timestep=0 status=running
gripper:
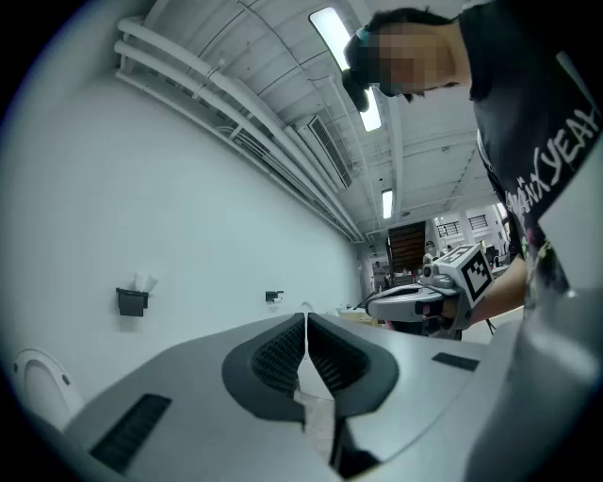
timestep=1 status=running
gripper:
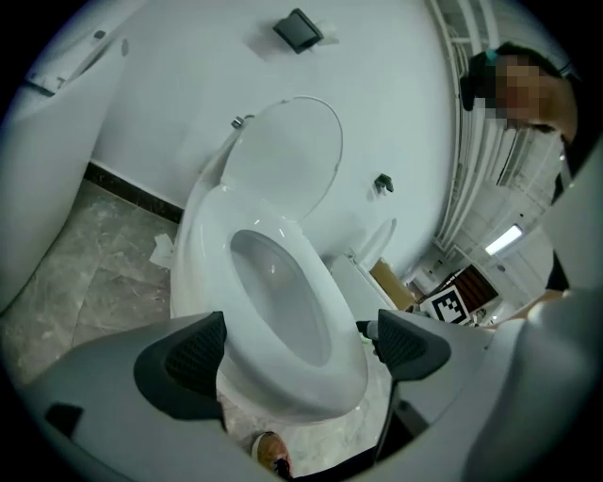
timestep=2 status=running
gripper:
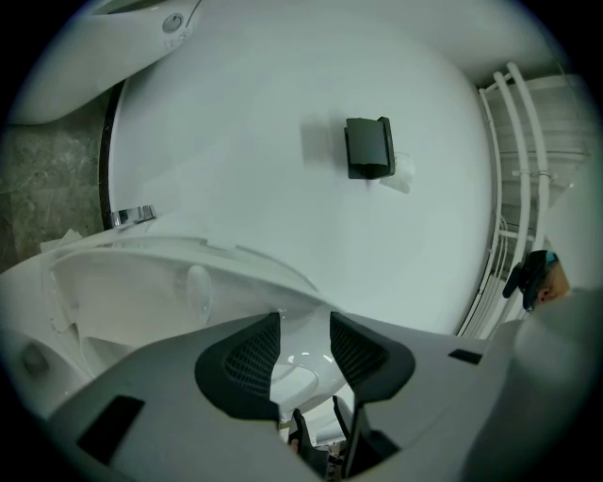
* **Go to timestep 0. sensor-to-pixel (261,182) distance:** 1.64 metres
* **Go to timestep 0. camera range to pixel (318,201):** 2.58 metres
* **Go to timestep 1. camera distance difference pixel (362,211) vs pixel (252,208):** 0.86 metres
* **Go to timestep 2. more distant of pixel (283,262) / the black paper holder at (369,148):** pixel (283,262)
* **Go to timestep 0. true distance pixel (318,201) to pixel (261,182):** 1.24 metres
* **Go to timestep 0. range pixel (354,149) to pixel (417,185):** 1.72 metres
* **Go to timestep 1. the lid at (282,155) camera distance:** 0.38 metres
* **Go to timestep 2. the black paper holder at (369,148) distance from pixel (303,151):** 0.19 metres
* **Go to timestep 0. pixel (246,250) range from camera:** 1.27 metres
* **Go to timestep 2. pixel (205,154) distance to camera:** 0.33 metres
